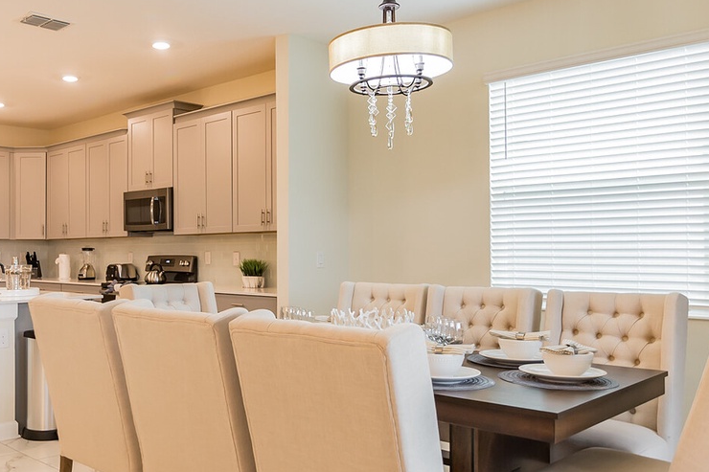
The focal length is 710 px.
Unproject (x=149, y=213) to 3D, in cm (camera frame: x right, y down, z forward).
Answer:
(-178, -20, 587)

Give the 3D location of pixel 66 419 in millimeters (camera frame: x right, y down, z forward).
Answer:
(-1076, 688, 2473)

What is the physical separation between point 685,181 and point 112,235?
15.2 ft

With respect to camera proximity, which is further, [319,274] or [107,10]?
[319,274]

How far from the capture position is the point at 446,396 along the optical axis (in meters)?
2.03

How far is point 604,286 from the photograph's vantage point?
422 centimetres

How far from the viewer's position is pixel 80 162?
6793mm

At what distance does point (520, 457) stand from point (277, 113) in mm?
3055

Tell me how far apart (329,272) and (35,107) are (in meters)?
3.70

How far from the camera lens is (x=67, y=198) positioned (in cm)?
695

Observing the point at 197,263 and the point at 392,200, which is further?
the point at 197,263

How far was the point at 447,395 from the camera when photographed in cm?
203

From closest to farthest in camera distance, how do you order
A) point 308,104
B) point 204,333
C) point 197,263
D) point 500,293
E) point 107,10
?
point 204,333 → point 500,293 → point 107,10 → point 308,104 → point 197,263

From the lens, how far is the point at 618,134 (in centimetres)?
418

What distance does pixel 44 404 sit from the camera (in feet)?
12.9

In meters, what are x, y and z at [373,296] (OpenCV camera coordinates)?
(0.07, 0.31, 3.71)

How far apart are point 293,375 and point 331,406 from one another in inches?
4.6

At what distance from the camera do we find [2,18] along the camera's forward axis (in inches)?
160

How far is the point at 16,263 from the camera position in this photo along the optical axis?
4.39 meters

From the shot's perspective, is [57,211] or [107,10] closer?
[107,10]

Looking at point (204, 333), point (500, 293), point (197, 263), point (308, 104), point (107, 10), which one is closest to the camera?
point (204, 333)

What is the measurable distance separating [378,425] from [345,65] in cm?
169

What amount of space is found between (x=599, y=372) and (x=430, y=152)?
2592mm
